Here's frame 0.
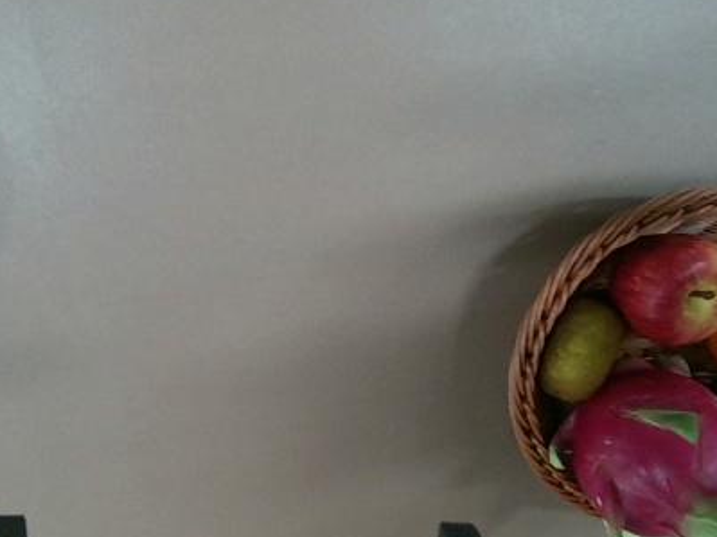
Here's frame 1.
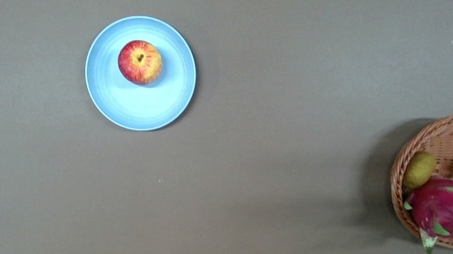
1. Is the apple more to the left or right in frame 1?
Left.
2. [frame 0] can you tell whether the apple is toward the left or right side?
Right.
